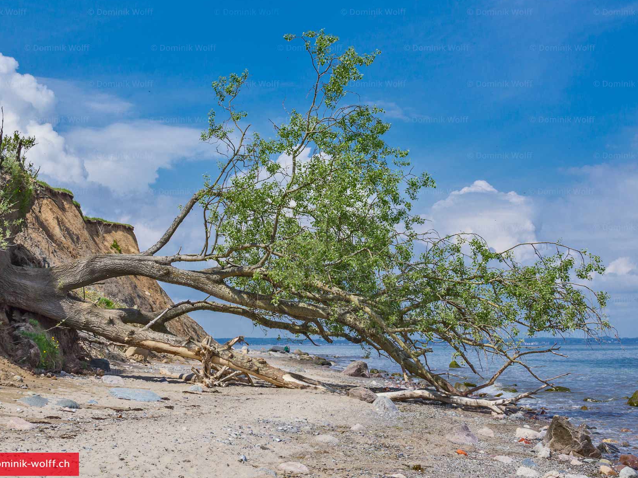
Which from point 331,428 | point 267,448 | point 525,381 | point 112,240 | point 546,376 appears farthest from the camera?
point 112,240

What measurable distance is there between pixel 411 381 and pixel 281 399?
961cm

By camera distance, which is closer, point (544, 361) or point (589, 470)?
point (589, 470)

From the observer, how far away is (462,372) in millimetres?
25440

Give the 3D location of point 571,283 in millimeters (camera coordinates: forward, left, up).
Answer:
(11834, -5662, -1005)

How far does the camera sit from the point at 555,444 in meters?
8.64

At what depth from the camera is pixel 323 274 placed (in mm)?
11105

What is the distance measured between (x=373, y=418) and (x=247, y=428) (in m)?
3.22

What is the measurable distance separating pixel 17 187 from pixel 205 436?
8177mm

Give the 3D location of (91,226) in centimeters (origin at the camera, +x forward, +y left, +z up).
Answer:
(3065, 1353, 73)

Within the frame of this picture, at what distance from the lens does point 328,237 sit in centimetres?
1156

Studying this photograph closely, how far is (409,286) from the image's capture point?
467 inches

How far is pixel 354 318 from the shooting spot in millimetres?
11857

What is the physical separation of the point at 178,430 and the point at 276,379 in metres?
5.83

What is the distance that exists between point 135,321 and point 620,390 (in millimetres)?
17319

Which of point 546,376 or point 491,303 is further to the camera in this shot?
point 546,376

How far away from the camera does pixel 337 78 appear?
42.4ft

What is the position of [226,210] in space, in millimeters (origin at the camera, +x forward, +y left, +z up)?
(12337, 2206, 681)

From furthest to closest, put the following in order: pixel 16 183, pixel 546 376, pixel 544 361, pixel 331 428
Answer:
pixel 544 361
pixel 546 376
pixel 16 183
pixel 331 428

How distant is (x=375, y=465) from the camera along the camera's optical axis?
637cm

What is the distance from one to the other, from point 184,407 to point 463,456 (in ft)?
14.8

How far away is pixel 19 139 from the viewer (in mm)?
11421
